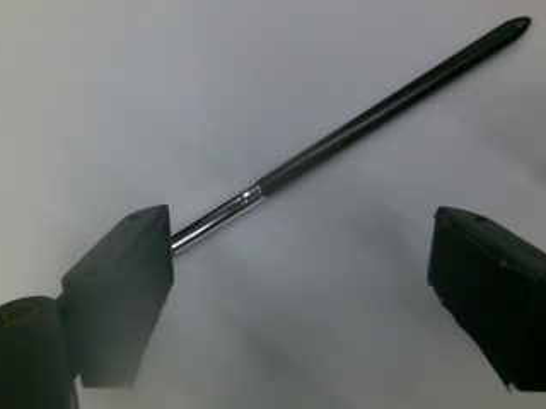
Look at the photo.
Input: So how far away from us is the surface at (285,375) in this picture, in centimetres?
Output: The depth is 13.9 centimetres.
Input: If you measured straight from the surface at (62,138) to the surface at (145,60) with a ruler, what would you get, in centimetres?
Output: Estimated: 4.8 centimetres.
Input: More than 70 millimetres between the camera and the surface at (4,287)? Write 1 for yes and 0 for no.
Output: 1
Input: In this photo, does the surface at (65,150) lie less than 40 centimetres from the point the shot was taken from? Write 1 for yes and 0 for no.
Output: 1
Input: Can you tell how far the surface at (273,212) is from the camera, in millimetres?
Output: Somewhere near 137 millimetres.
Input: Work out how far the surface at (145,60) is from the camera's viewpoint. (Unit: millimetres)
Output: Its depth is about 143 millimetres.
